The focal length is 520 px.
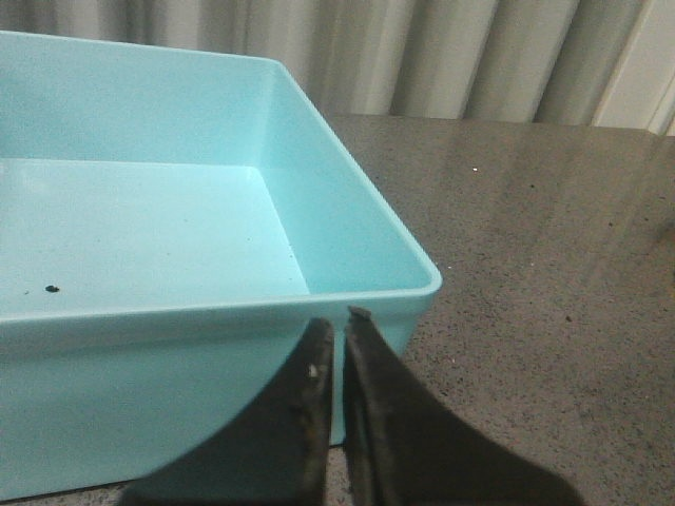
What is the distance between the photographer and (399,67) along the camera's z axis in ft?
2.244

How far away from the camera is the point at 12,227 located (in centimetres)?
33.6

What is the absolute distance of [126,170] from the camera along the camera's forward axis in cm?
42.4

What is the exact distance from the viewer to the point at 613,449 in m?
0.290

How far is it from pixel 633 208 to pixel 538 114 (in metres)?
0.252

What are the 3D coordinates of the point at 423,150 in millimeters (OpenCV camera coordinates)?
(102, -97, 621)

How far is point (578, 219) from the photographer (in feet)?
1.775

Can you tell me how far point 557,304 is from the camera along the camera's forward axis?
0.400m

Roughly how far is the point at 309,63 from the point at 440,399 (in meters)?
0.472

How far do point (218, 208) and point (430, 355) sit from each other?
19.5 cm

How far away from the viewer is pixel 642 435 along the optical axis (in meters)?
0.303

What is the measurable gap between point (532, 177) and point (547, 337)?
0.302m

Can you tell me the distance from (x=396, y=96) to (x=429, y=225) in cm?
30.2

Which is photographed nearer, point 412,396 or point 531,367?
point 412,396

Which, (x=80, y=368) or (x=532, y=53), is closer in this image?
(x=80, y=368)

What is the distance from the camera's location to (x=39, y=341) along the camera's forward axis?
6.24 inches

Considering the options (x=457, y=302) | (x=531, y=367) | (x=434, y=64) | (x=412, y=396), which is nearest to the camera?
(x=412, y=396)

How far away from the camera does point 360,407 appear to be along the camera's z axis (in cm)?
8.6

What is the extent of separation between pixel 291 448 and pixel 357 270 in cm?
21.1

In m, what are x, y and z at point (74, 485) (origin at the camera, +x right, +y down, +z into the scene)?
(-0.104, 0.100, 0.206)

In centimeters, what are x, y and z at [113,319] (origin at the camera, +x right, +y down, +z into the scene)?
(-7.0, 2.7, 16.2)

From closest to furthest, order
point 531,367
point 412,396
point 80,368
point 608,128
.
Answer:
point 412,396 → point 80,368 → point 531,367 → point 608,128

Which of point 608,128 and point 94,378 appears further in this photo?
point 608,128
